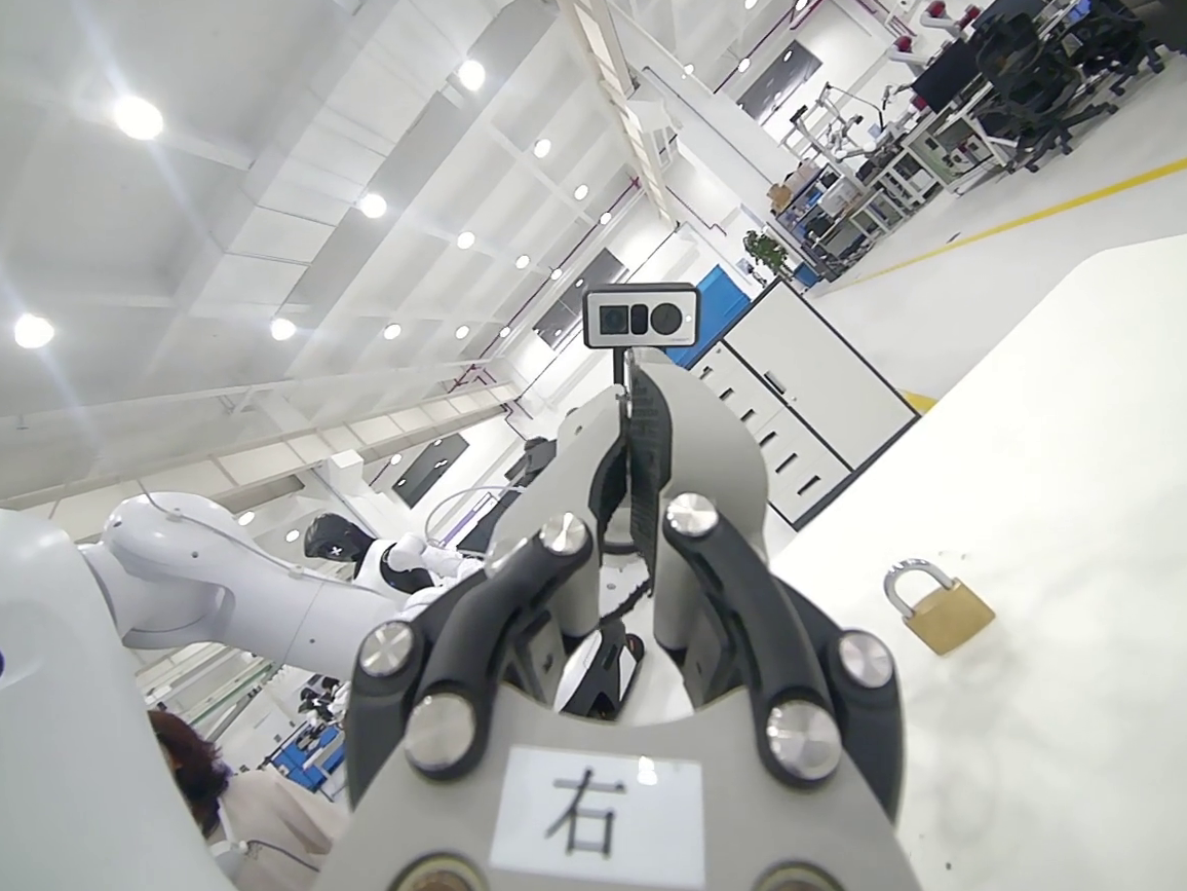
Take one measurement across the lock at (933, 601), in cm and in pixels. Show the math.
Physical span ≈ 4.3 cm
Opposite edges: (908, 628), (956, 579)
Span in the image = √((956 - 908)² + (628 - 579)²) = 69 px
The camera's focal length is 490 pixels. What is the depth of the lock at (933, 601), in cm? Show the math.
Depth = focal length · physical span / span in the image = 490 · 4.3 / 69 = 30.5 cm
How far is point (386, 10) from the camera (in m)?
2.714
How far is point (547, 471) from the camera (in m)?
0.107
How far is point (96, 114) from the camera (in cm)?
217.8
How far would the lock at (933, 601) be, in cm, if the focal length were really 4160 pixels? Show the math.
Depth = focal length · physical span / span in the image = 4160 · 4.3 / 69 = 259.2 cm
